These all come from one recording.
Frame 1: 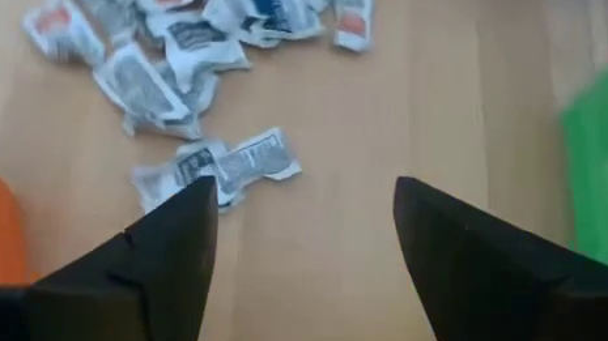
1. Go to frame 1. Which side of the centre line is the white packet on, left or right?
left
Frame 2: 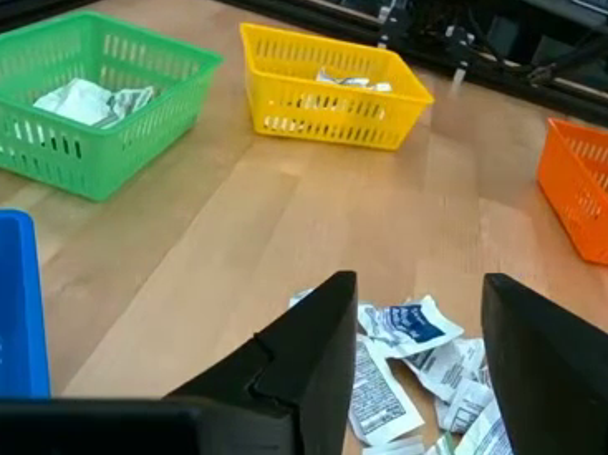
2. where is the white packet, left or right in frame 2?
right
